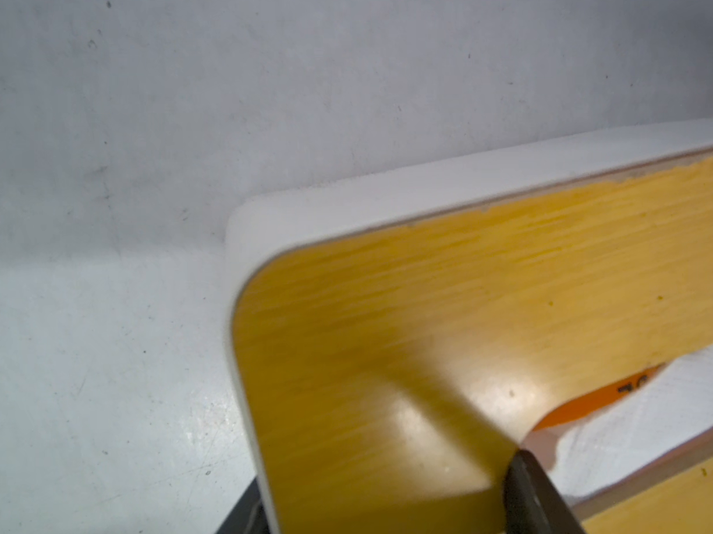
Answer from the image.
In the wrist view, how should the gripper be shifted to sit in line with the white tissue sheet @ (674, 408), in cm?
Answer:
right: 8.0; up: 0.8
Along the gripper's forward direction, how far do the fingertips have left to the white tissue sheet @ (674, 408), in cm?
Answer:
1.4
